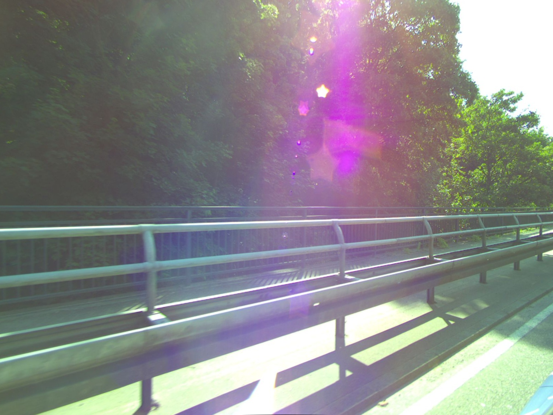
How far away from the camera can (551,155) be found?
1130 inches

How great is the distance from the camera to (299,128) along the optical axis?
499 inches

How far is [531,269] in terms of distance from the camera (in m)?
7.13

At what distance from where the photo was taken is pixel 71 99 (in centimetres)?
731

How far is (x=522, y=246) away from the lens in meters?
6.22

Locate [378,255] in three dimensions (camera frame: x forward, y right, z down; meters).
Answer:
(8.11, 2.43, 1.10)

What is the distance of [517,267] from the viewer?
286 inches

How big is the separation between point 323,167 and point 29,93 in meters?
10.2

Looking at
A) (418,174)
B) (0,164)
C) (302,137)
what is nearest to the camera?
(0,164)

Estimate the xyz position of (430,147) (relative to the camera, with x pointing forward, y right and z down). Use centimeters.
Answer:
(2054, 941, -352)

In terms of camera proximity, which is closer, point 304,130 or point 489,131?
point 304,130

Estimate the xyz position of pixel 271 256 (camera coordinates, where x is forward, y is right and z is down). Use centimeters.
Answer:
(1300, -17, 178)

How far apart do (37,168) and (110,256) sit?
2.24 m

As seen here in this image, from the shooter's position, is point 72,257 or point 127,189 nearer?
point 72,257

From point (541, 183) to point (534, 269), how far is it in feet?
89.8

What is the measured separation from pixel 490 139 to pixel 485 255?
26.6 m

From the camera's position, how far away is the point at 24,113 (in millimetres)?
7170

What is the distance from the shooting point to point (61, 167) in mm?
7999

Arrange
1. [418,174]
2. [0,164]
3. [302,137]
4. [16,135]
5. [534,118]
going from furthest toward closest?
[534,118] > [418,174] > [302,137] > [16,135] > [0,164]

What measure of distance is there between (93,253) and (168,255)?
1840mm

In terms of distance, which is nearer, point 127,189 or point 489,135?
point 127,189

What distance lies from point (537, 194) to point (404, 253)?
21.4 m

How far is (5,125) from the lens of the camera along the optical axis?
7168mm
